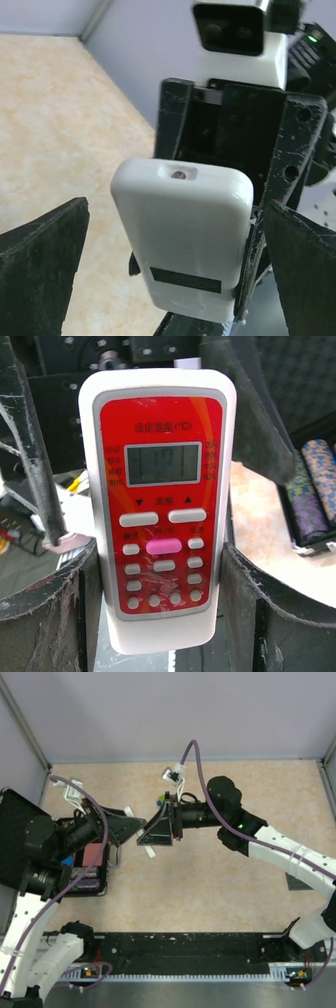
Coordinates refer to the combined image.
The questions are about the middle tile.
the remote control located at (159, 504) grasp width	2.0 inches.
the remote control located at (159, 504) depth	4.4 inches.
